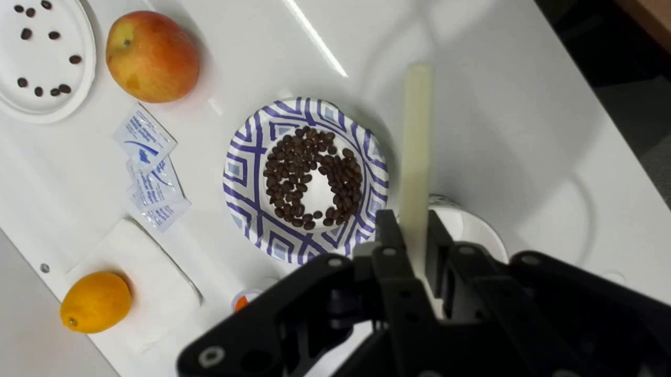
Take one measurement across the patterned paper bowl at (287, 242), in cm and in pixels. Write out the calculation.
True size ≈ 15.3 cm
Edges: (225, 194), (385, 164)
Apparent size = √((385 - 225)² + (194 - 164)²) = 163 px
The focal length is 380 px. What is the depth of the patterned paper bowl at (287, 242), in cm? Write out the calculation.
Distance from the camera = focal length × true size / apparent size = 380 × 15.3 / 163 = 35.7 cm
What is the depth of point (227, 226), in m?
0.405
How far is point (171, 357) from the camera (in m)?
0.456
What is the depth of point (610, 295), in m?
0.103
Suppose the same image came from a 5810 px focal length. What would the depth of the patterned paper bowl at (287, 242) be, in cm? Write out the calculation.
Distance from the camera = focal length × true size / apparent size = 5810 × 15.3 / 163 = 545.4 cm
